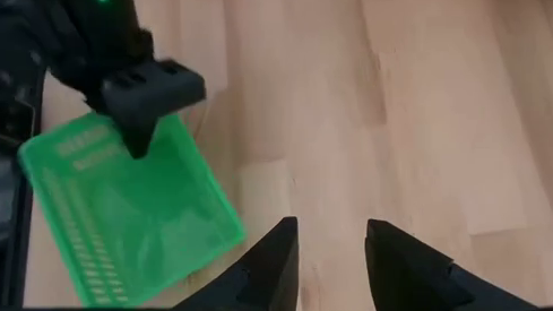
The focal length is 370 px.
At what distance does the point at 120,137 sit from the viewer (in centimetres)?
32.5

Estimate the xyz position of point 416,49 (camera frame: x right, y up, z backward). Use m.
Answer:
(0.130, 0.098, -0.335)

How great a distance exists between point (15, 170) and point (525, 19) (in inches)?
19.94

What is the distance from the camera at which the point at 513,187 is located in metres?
0.28

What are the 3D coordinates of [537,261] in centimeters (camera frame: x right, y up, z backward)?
(19.9, -8.1, -26.1)

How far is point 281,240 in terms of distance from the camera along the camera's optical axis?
0.09 metres

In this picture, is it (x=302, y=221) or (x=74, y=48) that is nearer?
(x=74, y=48)

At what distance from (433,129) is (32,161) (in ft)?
1.08

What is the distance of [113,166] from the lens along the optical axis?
34.5 centimetres

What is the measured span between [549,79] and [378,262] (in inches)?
12.40

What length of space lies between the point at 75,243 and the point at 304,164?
0.20m

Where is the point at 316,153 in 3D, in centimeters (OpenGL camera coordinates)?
(3.5, 0.2, -32.1)

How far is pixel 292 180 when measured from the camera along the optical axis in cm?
31.7

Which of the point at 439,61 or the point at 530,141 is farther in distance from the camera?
the point at 439,61

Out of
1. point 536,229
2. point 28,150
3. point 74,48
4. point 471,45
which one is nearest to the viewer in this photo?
point 74,48

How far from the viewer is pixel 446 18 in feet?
1.11

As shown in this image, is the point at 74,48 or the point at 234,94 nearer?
the point at 74,48

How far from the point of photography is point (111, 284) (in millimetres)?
308

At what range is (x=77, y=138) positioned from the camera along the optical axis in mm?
313

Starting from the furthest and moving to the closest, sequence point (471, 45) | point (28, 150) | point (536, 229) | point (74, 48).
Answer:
1. point (471, 45)
2. point (28, 150)
3. point (536, 229)
4. point (74, 48)

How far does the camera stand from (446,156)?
0.980ft

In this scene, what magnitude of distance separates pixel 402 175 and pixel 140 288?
238 mm

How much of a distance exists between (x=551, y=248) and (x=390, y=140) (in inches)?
5.82
